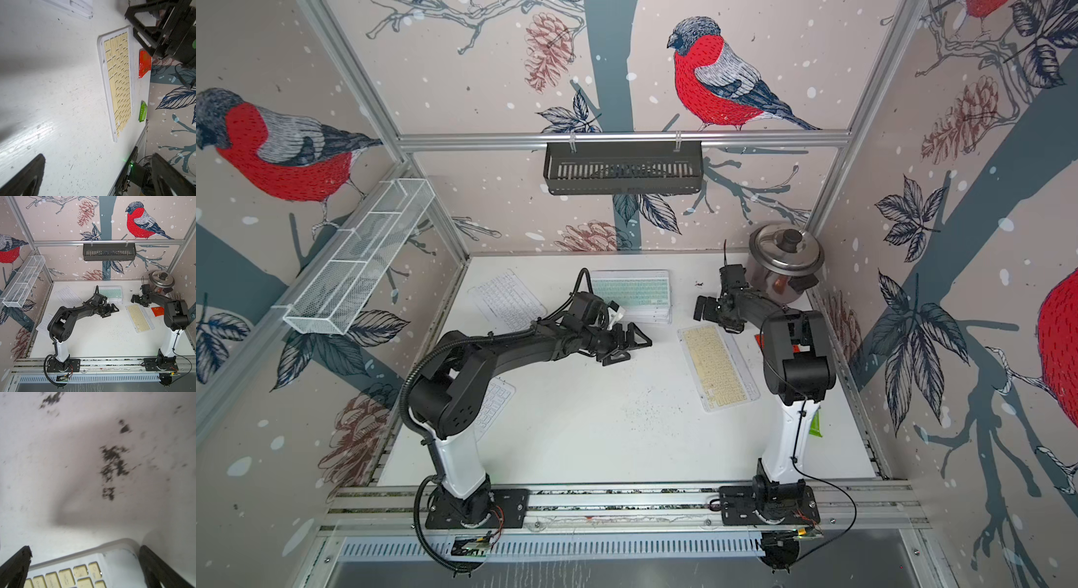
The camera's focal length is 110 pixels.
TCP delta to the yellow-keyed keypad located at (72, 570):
0.013 meters left, 0.032 meters down, 0.003 meters forward.
